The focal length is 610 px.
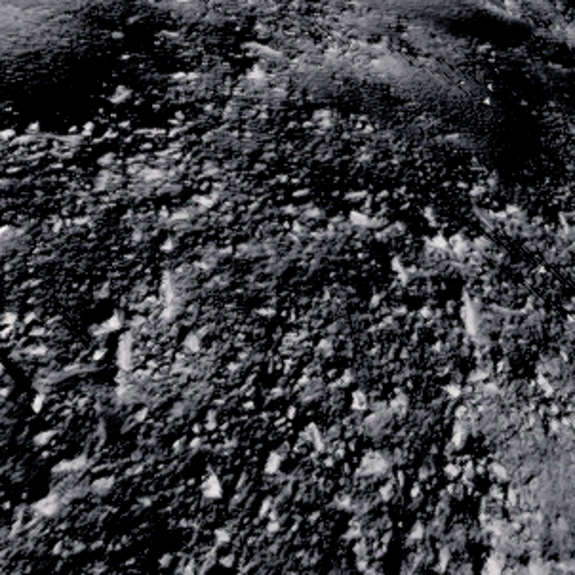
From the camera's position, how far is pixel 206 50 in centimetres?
248

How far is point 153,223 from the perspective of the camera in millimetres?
1708

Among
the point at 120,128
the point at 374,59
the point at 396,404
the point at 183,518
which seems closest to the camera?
the point at 183,518

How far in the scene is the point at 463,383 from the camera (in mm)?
1788

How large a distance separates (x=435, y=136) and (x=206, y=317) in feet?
5.54

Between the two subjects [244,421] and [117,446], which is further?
[244,421]

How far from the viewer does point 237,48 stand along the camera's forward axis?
2.60m

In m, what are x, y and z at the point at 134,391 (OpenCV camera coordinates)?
(-0.34, 0.22, 1.37)

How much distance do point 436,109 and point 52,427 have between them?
244 cm

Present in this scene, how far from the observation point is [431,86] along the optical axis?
320cm

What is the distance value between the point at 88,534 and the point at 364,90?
90.8 inches

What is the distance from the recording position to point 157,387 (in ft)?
4.58

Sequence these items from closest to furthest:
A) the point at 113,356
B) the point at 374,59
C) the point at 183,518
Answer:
the point at 183,518 → the point at 113,356 → the point at 374,59

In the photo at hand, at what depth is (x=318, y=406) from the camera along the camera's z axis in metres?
1.54

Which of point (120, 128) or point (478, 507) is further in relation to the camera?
point (120, 128)

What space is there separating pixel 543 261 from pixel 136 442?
5.59 ft

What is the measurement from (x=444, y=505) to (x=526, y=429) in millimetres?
391

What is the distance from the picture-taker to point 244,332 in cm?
159

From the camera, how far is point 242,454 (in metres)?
1.39

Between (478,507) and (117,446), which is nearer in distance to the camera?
(117,446)

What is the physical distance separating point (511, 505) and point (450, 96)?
2226 millimetres

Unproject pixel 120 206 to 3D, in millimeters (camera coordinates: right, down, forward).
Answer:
(-484, -237, 1701)

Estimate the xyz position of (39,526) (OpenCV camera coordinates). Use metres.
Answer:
(-0.45, 0.41, 1.13)
